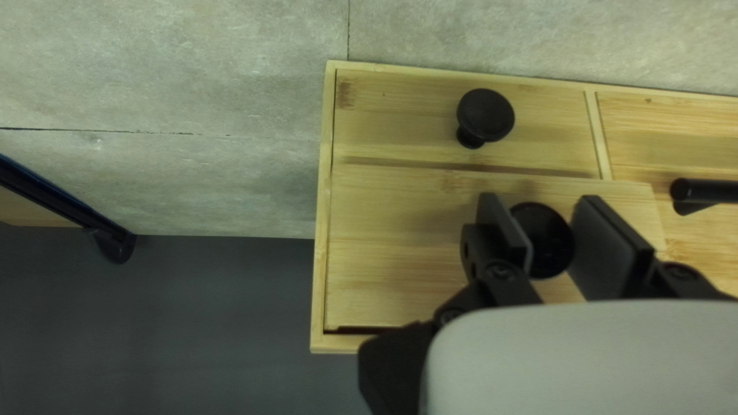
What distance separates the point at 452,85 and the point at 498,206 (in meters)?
0.126

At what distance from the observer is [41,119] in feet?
1.023

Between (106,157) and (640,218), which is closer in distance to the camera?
(640,218)

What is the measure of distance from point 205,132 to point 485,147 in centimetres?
22.3

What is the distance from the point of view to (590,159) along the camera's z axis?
0.768 feet

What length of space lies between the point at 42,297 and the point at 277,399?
0.374 meters

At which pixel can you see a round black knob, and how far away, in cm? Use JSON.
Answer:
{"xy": [549, 239], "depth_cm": 15.4}

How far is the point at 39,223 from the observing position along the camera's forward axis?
0.571m

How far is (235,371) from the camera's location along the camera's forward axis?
1.935ft

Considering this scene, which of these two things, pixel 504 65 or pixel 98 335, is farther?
pixel 98 335

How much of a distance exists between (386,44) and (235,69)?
0.096 metres

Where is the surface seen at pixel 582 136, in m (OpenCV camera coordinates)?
(0.125, -0.042, 0.241)

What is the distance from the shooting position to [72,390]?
0.572m

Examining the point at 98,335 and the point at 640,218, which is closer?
the point at 640,218

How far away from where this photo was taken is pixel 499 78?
0.823 feet

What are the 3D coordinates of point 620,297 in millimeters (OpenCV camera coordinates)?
(76, 27, 124)

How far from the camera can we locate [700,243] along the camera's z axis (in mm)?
229

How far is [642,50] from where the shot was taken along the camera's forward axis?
237 millimetres
